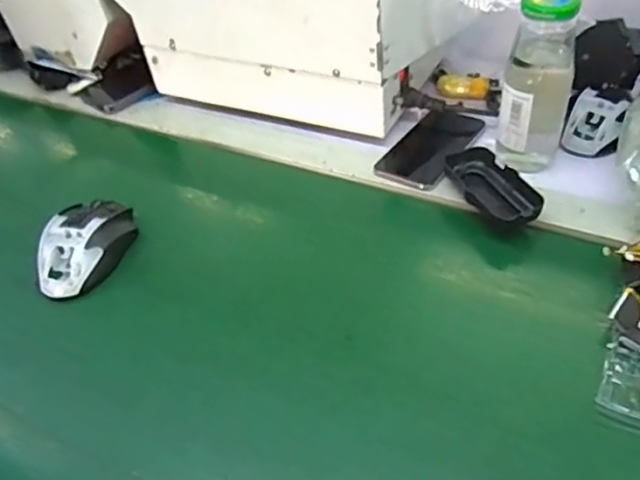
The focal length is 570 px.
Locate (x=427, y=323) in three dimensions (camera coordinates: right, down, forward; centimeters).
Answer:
(8.9, 6.9, 46.2)

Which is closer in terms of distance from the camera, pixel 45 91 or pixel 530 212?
pixel 530 212

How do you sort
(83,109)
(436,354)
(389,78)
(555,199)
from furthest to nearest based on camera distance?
(83,109) → (389,78) → (555,199) → (436,354)

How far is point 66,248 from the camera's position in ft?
1.767

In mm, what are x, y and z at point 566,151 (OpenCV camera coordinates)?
(262, -94, 596)

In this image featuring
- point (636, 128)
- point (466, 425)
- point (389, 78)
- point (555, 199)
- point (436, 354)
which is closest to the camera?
point (466, 425)

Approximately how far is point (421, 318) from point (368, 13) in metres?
0.292

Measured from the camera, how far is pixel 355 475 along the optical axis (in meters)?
0.369

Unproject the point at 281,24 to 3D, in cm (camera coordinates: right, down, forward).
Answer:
(-4.0, -22.7, 60.9)

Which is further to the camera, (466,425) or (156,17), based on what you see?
(156,17)

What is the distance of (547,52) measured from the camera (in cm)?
51.5

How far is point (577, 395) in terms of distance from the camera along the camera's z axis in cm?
38.9

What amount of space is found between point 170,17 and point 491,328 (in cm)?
50.1

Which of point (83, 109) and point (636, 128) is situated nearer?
point (636, 128)

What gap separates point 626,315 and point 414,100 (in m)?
0.341

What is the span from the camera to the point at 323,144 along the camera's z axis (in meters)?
0.652

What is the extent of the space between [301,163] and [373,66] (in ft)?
0.431

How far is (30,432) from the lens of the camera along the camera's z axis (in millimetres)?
436

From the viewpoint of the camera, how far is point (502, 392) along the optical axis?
0.402m

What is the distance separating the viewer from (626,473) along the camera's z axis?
34.1 cm

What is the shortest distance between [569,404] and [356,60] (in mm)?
381

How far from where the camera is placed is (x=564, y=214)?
52.8 centimetres

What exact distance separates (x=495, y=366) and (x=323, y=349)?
136mm
